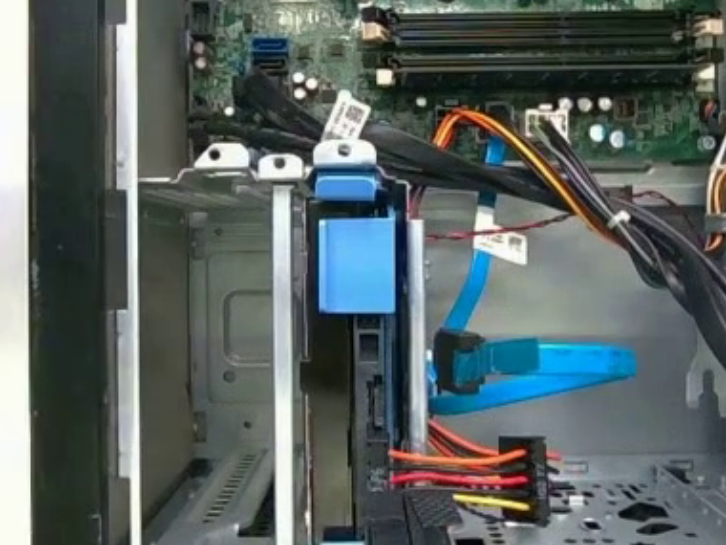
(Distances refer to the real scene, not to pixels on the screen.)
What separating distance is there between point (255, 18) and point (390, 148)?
0.113m

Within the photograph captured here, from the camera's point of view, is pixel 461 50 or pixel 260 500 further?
pixel 461 50

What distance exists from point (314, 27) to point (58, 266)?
0.198m

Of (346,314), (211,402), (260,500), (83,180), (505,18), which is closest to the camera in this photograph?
(83,180)

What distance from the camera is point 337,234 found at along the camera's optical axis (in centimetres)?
21.1

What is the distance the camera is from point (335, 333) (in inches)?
8.52

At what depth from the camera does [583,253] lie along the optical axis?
369 millimetres

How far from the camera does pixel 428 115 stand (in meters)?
0.347

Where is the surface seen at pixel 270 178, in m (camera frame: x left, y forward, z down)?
(0.026, 0.211, -0.026)

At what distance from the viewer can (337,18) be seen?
0.349 m

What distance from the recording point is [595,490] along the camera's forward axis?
353 mm

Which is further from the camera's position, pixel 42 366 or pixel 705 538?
pixel 705 538

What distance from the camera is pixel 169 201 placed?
0.287m

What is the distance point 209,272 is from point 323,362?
165 mm

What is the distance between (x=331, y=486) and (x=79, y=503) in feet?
0.222

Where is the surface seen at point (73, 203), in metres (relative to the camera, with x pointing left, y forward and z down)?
(0.075, 0.195, -0.018)

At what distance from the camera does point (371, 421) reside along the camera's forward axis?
0.714 ft
